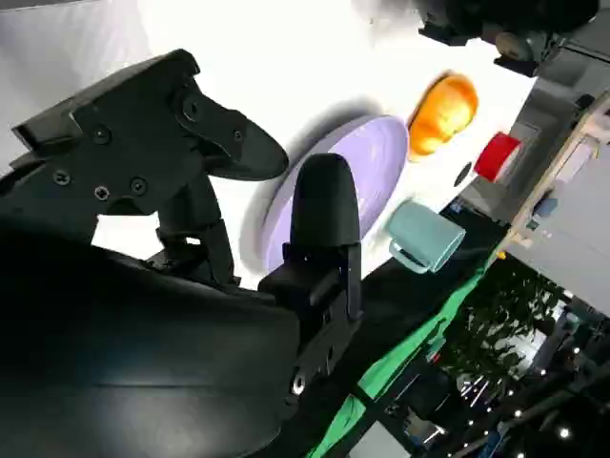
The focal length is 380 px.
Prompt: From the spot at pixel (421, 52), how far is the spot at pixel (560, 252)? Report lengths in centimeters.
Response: roughly 266.2 cm

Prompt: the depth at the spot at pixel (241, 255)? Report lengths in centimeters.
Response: roughly 32.6 cm

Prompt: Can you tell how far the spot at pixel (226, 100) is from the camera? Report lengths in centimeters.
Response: roughly 21.0 cm

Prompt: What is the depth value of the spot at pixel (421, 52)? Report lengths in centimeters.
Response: roughly 34.3 cm

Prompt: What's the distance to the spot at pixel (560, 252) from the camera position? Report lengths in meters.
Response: roughly 2.456 m

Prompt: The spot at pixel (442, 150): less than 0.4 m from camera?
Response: no

